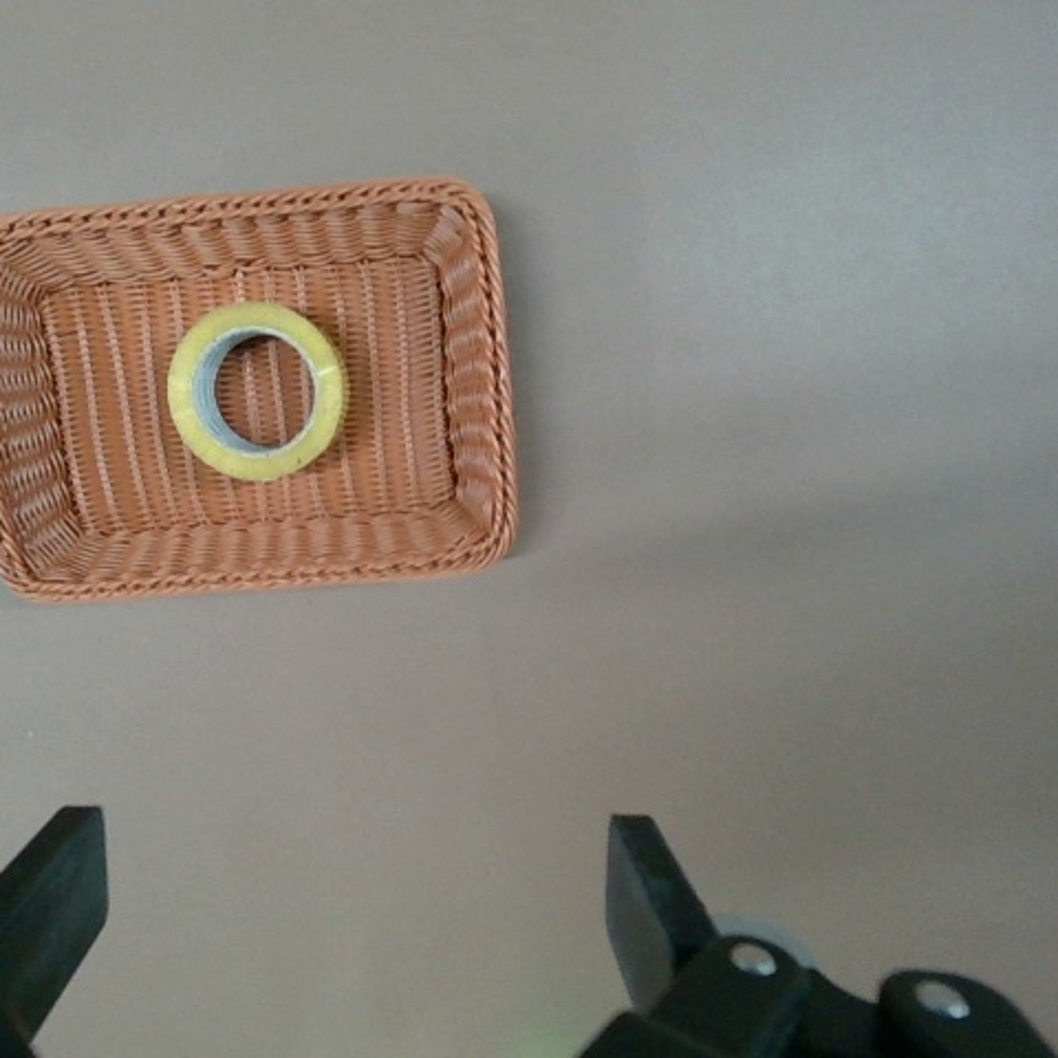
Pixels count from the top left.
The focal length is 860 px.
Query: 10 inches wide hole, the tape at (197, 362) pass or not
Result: Yes.
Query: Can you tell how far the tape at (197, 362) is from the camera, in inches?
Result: I'd estimate 21 inches.
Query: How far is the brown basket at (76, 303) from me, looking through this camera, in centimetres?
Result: 59 centimetres or so.
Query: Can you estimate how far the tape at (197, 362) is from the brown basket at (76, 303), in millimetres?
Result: About 116 millimetres.
